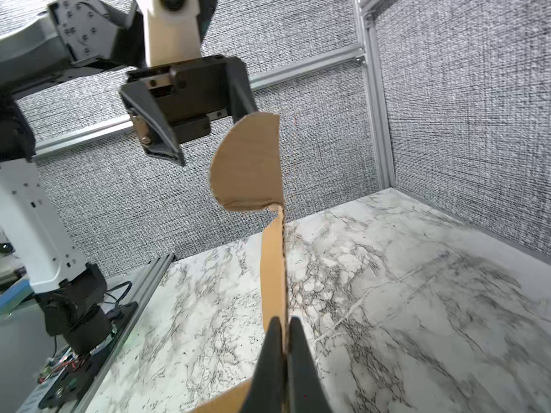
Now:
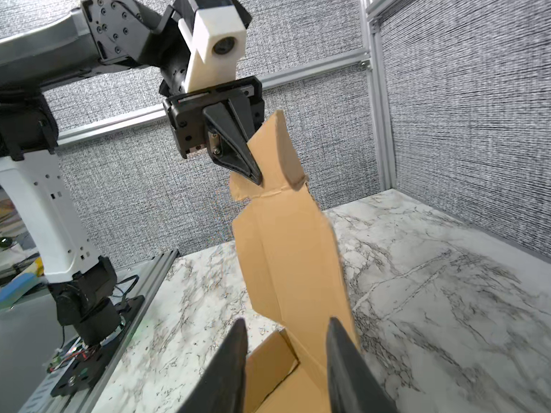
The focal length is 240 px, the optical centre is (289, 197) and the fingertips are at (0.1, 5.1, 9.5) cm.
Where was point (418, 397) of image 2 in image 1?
[409, 412]
